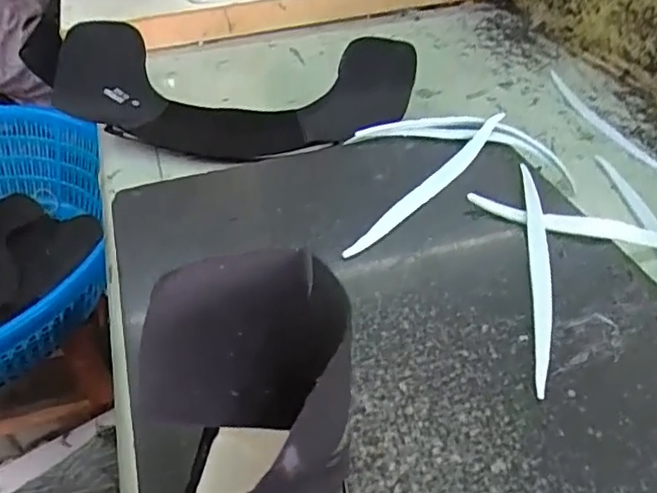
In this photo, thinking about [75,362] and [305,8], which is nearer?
[305,8]

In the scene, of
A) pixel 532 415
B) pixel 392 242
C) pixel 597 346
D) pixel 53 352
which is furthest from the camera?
pixel 53 352

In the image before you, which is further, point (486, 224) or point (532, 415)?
point (486, 224)

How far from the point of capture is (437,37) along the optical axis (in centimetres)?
72.7

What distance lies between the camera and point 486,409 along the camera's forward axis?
279 millimetres

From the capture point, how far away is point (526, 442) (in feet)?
0.877

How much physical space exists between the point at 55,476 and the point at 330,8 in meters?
0.612

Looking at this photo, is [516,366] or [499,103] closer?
[516,366]

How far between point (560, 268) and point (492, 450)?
13.4cm

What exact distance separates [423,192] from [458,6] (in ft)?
1.617

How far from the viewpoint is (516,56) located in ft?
2.198

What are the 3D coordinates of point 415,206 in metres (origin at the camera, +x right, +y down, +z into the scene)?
(0.060, -0.028, 0.402)

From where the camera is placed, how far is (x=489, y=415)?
277mm

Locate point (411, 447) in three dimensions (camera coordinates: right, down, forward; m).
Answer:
(0.038, 0.091, 0.265)

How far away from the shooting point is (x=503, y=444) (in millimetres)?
266

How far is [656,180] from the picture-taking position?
1.574ft

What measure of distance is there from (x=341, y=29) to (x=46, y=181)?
0.537 meters

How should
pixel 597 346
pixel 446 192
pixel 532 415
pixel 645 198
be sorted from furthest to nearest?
1. pixel 645 198
2. pixel 446 192
3. pixel 597 346
4. pixel 532 415

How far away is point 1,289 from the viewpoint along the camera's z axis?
758mm

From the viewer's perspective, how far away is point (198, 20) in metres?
0.727

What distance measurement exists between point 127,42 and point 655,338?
533 millimetres

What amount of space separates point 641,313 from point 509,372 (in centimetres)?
9.0

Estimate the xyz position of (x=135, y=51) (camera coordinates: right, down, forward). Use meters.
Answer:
(-0.198, -0.199, 0.596)
